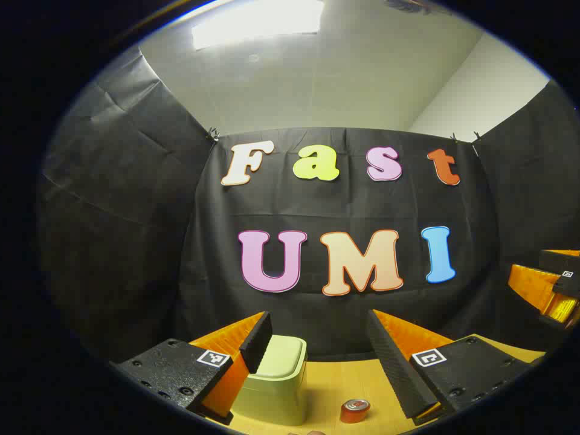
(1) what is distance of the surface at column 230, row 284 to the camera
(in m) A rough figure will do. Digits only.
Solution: 0.77
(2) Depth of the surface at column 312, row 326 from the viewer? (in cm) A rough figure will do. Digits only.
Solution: 65
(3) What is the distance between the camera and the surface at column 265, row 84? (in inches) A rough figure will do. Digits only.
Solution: 60
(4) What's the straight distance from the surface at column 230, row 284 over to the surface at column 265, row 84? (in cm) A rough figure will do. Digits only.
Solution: 204
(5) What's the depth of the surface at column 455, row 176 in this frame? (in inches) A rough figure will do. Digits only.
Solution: 26
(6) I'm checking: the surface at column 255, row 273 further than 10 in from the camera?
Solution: yes
